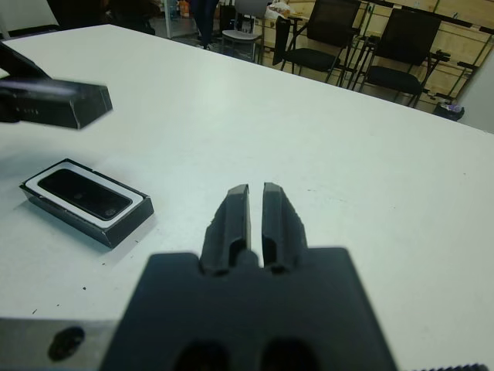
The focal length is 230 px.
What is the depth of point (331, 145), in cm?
36.1
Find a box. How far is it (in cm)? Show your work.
Position in the image: (116, 227)
Edge pixels: (71, 226), (101, 174)
Span in the image = √((101 − 71)² + (226 − 174)²) = 60 px
Physical span ≈ 5.3 cm
Depth = focal length × physical span / span in the image = 230 × 5.3 / 60 = 20.3 cm
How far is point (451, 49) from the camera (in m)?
1.940
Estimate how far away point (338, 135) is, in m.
0.388
